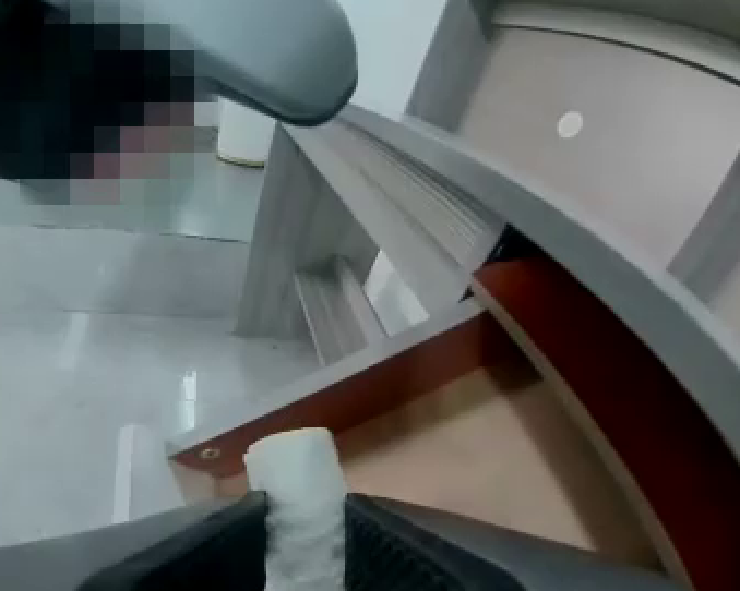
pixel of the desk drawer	x=474, y=441
